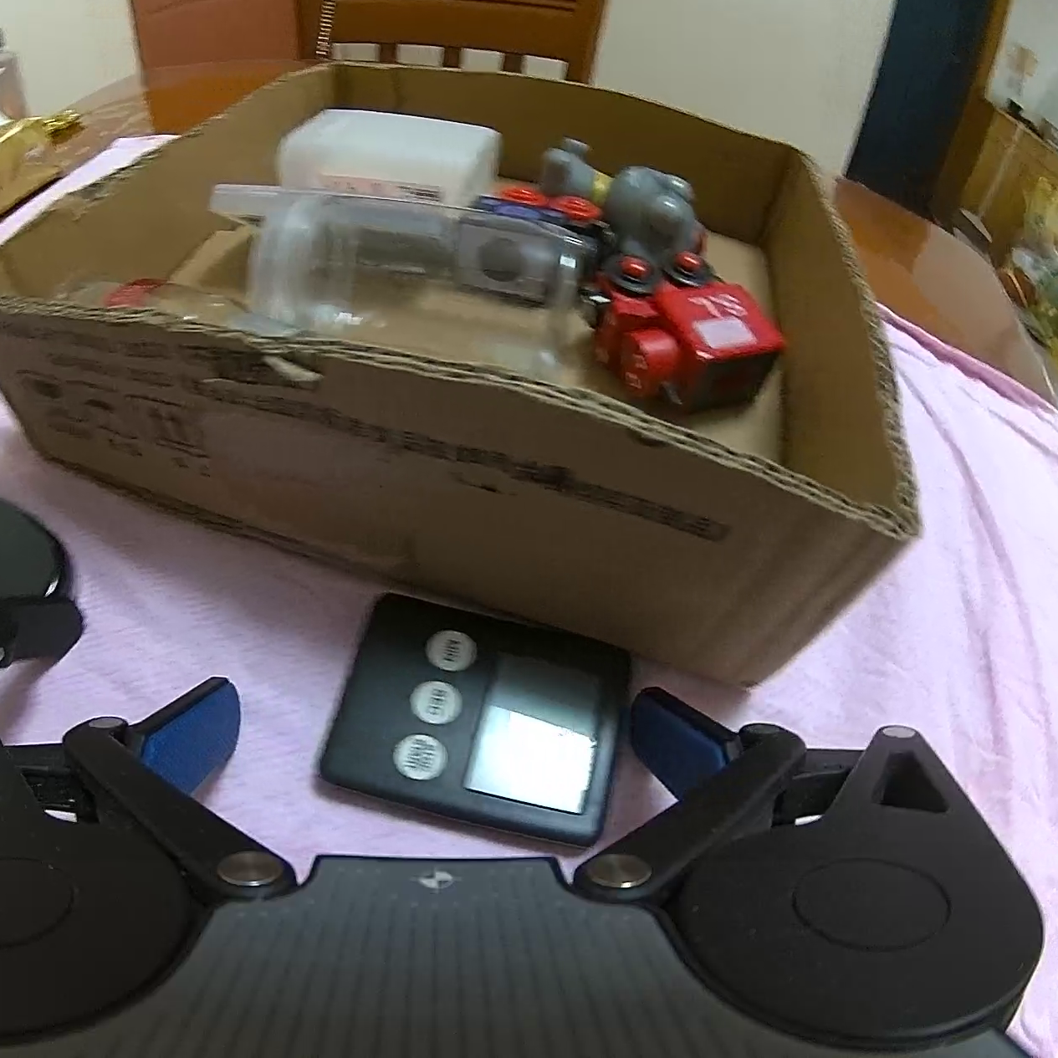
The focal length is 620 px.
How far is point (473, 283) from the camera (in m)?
0.199
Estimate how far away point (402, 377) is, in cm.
10.1
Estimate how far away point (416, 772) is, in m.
0.133
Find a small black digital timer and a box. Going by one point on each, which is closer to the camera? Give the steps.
Small black digital timer: pixel (467, 716), depth ≈ 14.1 cm
Box: pixel (705, 542), depth ≈ 10.7 cm
Depths: 10.7 < 14.1
Closer: box
